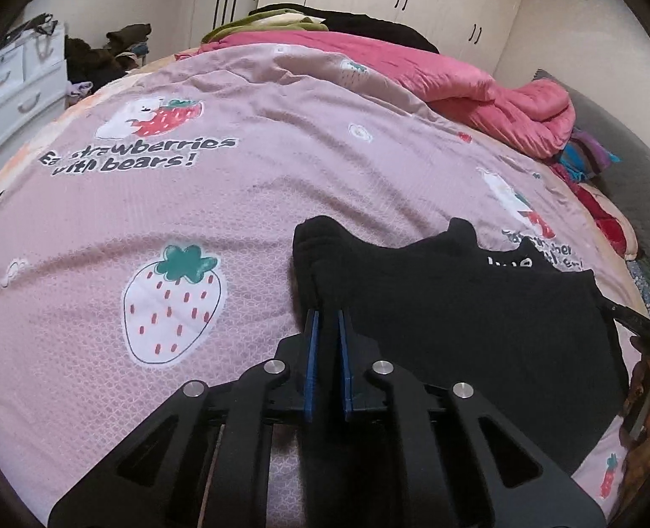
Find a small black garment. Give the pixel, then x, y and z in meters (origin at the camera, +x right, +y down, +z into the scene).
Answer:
[461,315], at (0.083, 0.032, 0.141)

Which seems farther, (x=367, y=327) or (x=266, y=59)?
(x=266, y=59)

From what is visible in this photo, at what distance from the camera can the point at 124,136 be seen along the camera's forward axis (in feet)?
0.661

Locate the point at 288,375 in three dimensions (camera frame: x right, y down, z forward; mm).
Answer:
(-11, 35, 76)

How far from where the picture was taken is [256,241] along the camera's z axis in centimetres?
16.0

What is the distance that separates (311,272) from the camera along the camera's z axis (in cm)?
13.0

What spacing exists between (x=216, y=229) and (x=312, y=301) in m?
0.084

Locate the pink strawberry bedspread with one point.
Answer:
[201,189]

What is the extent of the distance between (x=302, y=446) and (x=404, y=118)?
474mm

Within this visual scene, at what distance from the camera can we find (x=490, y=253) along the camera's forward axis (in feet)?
0.685

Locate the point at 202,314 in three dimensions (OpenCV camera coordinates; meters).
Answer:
(-0.064, 0.027, 0.123)

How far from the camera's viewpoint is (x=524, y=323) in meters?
0.145

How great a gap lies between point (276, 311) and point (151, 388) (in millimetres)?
80

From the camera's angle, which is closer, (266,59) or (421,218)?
(421,218)

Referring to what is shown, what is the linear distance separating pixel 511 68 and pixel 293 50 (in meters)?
2.693

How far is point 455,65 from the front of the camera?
21.31 inches

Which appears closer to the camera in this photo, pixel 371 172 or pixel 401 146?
pixel 371 172

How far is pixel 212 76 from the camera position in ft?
1.026

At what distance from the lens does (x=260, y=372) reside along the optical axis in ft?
0.243
